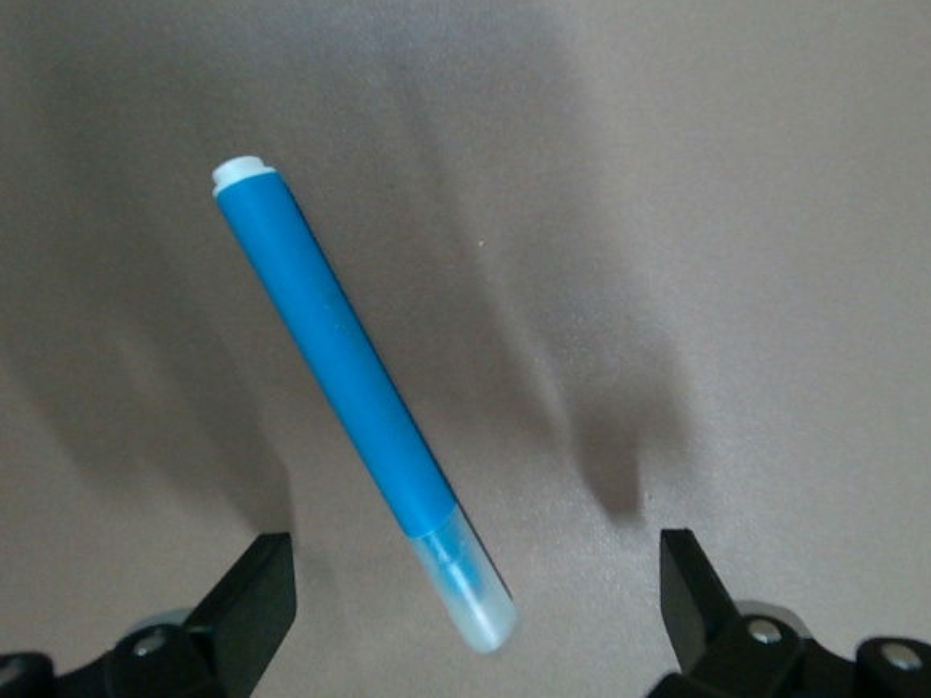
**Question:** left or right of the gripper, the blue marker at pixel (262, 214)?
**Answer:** left

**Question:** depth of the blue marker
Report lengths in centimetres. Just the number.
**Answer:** 14

